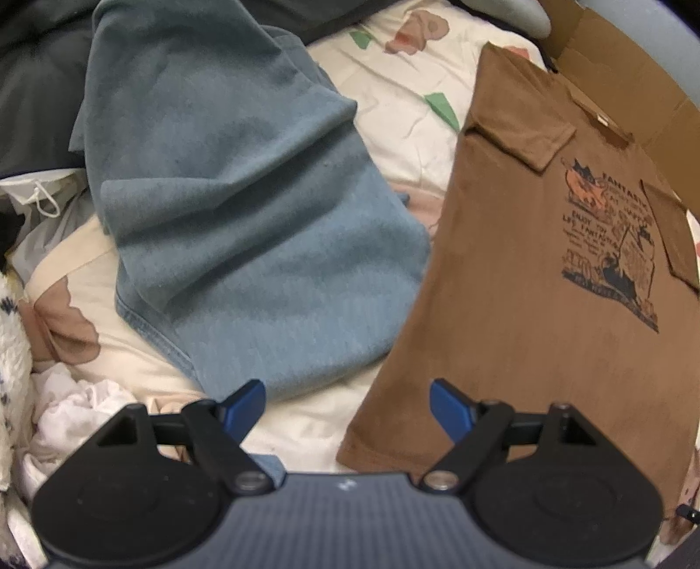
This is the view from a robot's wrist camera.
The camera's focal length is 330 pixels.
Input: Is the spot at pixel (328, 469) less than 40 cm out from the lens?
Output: yes
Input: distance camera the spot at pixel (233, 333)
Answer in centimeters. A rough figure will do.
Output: 23 cm
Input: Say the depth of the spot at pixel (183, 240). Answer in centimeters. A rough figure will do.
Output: 21 cm
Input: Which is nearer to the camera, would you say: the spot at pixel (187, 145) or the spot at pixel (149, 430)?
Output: the spot at pixel (149, 430)
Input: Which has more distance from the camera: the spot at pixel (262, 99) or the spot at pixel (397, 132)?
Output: the spot at pixel (397, 132)
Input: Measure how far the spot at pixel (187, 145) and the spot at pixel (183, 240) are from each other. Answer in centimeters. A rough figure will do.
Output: 8 cm
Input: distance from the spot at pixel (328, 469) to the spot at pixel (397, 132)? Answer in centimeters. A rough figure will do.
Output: 34 cm
